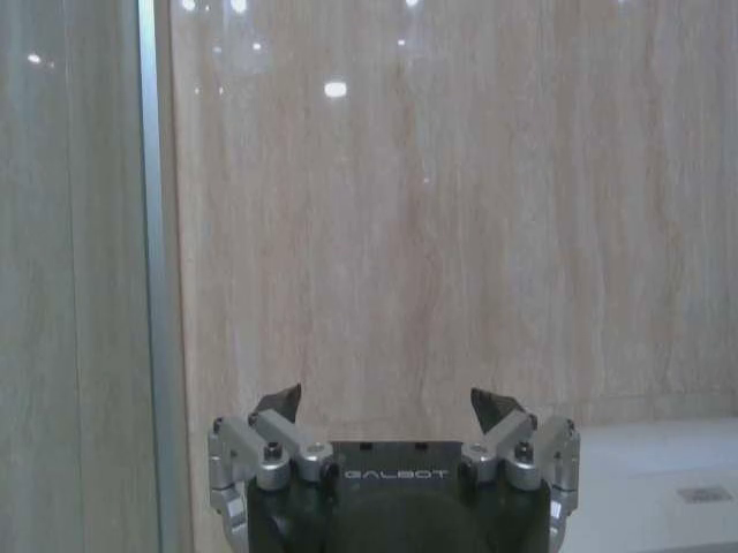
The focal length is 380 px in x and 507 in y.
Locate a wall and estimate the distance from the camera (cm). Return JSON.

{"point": [461, 207], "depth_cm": 57.6}

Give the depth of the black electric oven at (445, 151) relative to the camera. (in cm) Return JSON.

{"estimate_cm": null}

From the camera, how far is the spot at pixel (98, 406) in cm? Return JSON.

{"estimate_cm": 52.6}

